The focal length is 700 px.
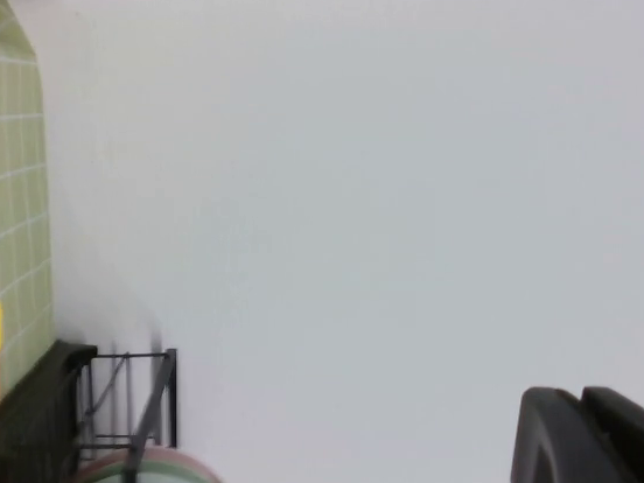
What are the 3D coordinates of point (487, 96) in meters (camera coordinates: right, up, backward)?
(0.175, 0.154, -0.762)

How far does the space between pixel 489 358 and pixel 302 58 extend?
0.40 meters

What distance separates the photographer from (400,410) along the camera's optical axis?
2.699 feet

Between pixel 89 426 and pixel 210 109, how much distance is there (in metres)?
0.38

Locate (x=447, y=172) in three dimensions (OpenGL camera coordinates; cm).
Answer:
(13.6, 7.5, -77.2)

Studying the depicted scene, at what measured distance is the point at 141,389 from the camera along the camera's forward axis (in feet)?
2.62

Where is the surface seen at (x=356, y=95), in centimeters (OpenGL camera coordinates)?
(3.6, 15.5, -75.3)

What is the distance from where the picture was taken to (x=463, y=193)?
77.7 cm

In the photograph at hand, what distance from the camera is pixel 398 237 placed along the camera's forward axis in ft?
2.57

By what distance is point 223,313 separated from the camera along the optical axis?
790 millimetres

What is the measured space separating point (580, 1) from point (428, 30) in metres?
0.16

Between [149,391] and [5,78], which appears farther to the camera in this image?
[149,391]

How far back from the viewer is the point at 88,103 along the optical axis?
0.74m

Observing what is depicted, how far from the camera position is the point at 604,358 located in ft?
2.70

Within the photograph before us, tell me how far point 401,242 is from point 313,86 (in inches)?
7.64

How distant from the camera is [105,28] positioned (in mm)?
728

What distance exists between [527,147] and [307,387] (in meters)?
0.36

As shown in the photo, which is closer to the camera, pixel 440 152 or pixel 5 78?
pixel 5 78

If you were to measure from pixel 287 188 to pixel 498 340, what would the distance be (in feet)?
0.97

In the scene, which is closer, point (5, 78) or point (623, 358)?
point (5, 78)

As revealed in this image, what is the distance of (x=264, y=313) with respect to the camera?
0.79 m
